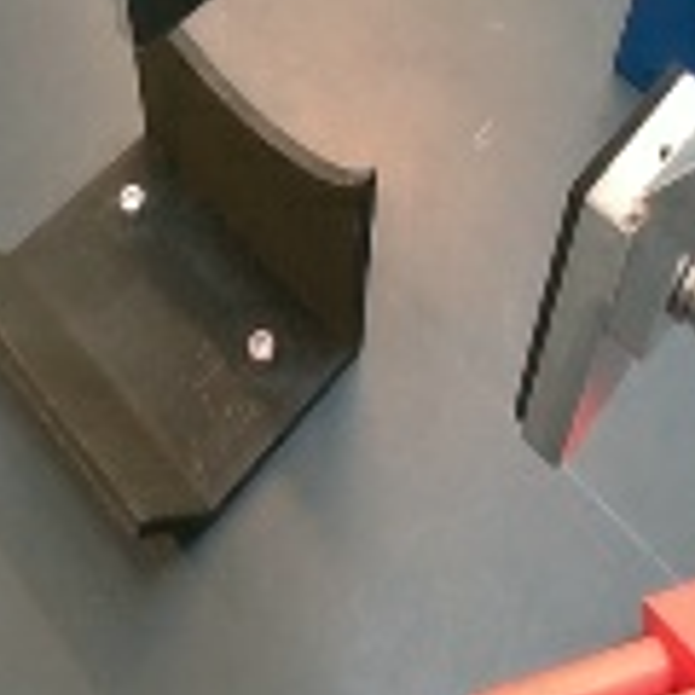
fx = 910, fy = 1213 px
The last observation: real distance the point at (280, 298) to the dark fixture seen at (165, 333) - 4.5 cm.
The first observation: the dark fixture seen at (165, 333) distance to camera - 33.5 cm.
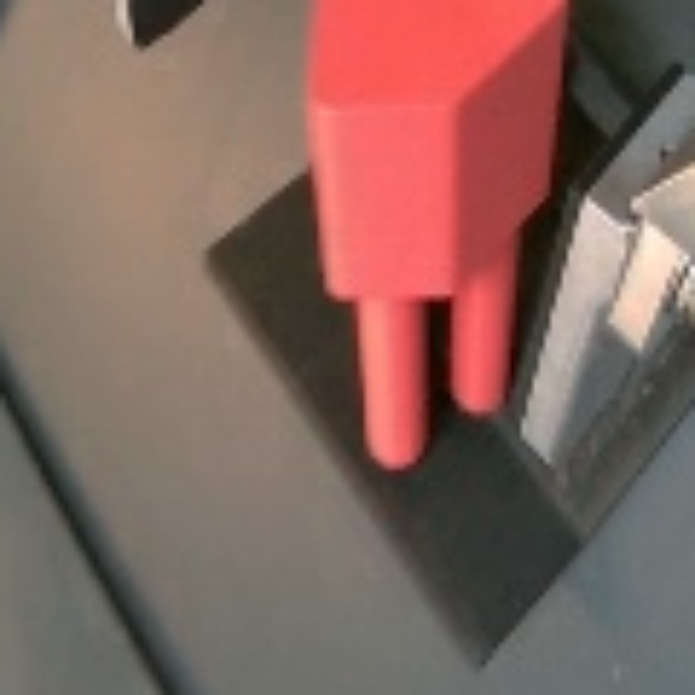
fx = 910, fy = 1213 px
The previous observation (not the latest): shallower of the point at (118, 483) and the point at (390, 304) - The point at (118, 483).
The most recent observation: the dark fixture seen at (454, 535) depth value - 24.5 cm.
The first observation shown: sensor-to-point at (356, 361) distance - 34.2 cm.
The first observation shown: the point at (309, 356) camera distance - 33.4 cm.
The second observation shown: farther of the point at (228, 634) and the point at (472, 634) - The point at (228, 634).
